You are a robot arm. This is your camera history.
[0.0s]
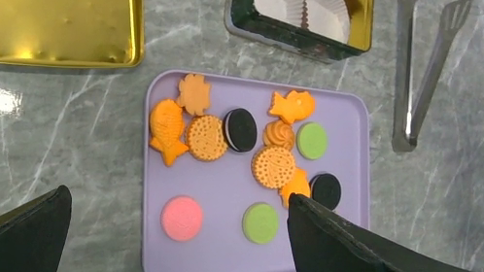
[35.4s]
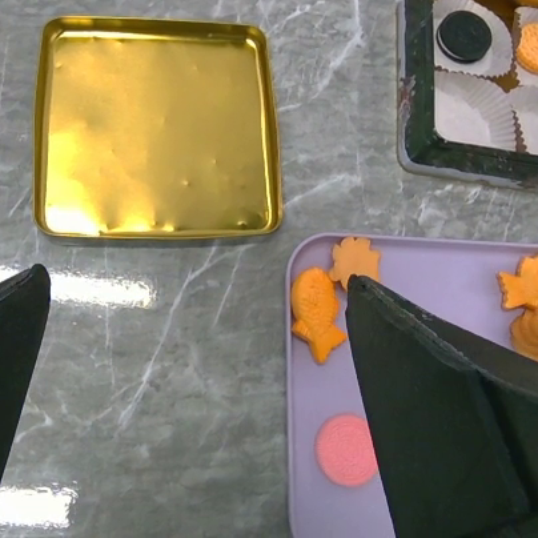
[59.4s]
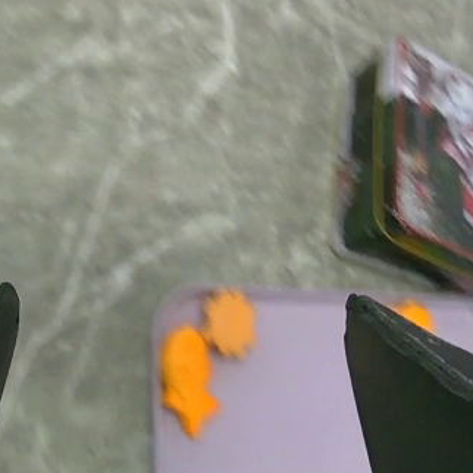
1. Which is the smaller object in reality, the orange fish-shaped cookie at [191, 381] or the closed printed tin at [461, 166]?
the orange fish-shaped cookie
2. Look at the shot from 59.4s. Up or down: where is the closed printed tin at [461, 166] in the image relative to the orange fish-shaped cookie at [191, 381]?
up
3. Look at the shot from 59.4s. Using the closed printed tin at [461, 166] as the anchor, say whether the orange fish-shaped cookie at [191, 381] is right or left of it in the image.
left
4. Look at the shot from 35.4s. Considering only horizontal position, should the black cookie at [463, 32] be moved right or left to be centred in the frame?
left
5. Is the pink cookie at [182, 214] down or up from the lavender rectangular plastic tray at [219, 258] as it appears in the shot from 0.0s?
up
